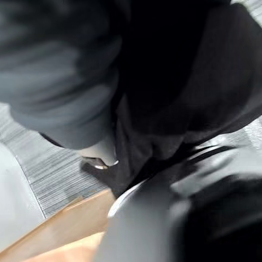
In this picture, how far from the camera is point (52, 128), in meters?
The camera is 0.092 m from point (52, 128).
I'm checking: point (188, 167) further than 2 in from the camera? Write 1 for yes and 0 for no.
1
